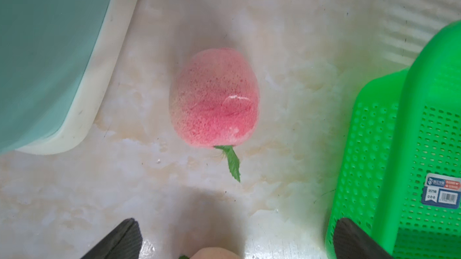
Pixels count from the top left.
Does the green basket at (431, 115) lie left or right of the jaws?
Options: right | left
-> right
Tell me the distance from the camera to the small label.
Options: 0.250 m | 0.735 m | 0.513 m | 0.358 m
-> 0.250 m
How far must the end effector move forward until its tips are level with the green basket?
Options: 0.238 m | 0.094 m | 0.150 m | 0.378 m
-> 0.150 m
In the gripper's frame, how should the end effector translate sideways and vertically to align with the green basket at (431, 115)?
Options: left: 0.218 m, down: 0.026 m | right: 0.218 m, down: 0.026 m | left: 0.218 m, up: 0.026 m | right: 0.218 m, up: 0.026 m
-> right: 0.218 m, down: 0.026 m
